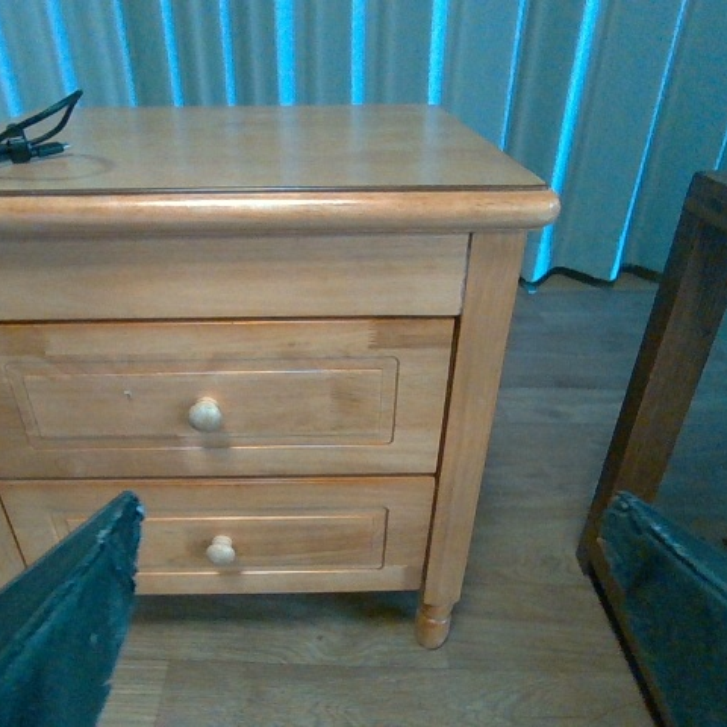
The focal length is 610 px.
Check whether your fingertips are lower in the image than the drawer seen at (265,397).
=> yes
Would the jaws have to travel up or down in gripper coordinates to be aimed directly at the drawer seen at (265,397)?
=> down
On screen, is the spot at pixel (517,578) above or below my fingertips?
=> below
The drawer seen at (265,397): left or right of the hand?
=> left
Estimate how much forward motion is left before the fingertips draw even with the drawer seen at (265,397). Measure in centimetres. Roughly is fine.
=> 32
